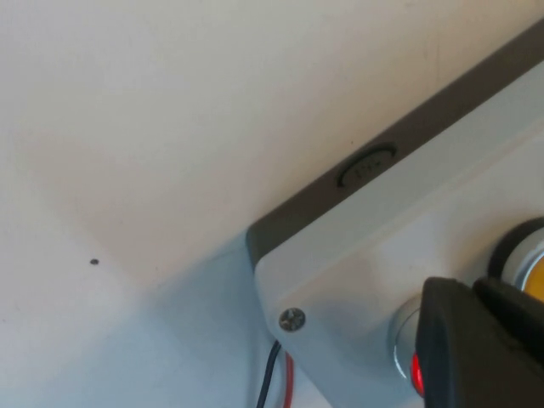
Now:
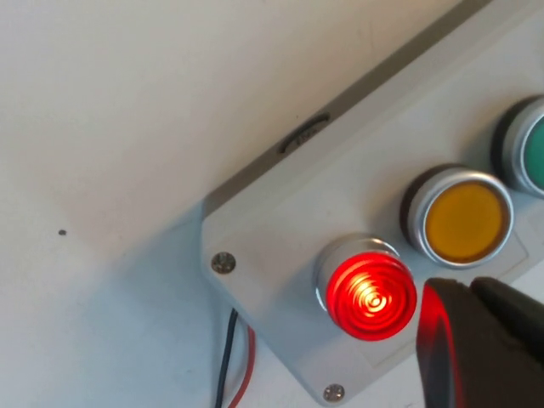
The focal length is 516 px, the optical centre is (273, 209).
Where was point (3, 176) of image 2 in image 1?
[32, 200]
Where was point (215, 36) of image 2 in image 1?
[269, 54]
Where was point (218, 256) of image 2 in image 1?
[286, 312]
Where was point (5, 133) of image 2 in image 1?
[35, 153]
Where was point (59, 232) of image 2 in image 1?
[91, 261]
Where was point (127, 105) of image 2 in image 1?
[171, 127]
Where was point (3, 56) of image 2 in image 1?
[36, 69]
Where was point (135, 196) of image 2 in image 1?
[174, 224]
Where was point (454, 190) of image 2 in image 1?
out of view
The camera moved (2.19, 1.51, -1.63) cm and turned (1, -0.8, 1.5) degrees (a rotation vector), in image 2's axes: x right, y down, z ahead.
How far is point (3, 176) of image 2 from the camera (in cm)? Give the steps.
Same point in image 1: (32, 200)
Lens distortion: small
With the camera's turn undone = (32, 200) rotated by (-1, 0.8, -1.5) degrees = (41, 215)
Shift in y = 215 − 176 = 39 px
Pixels from centre = 215 − 209 = 6 px
Depth = (focal length × move down − pixels from centre × move ahead) / shift = (516 × 1.51 − 6 × (-1.63)) / 39 = (779.16 − (-9.78)) / 39 = 788.94 / 39 = 20.2 cm
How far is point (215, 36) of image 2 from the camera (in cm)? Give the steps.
Same point in image 1: (269, 54)
Lens distortion: small
With the camera's turn undone = (269, 54) rotated by (-1, 0.8, -1.5) degrees = (272, 64)
Shift in x = 272 − 215 = 57 px
Pixels from centre = 272 − 273 = -1 px
Depth = (focal length × move right − pixels from centre × move ahead) / shift = (516 × 2.19 − (-1) × (-1.63)) / 57 = (1130.04 − 1.63) / 57 = 1128.41 / 57 = 19.8 cm
